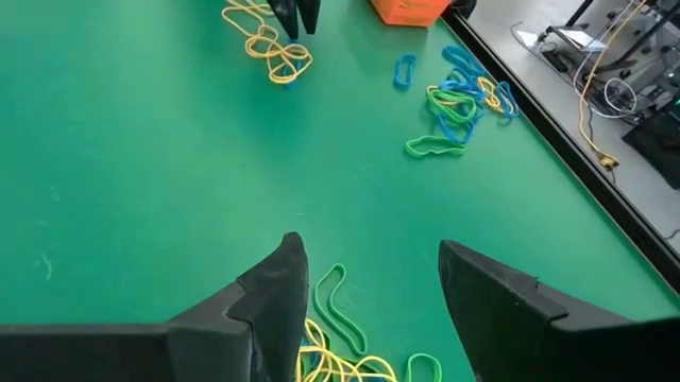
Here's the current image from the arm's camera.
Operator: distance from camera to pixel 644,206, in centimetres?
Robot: about 190.1 centimetres
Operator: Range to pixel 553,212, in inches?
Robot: about 15.6 inches
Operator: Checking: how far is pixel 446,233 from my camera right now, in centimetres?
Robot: about 33.6 centimetres
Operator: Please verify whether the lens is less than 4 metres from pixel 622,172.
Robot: yes
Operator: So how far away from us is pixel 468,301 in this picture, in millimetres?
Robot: about 88 millimetres
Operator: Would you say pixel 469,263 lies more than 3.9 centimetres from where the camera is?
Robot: yes
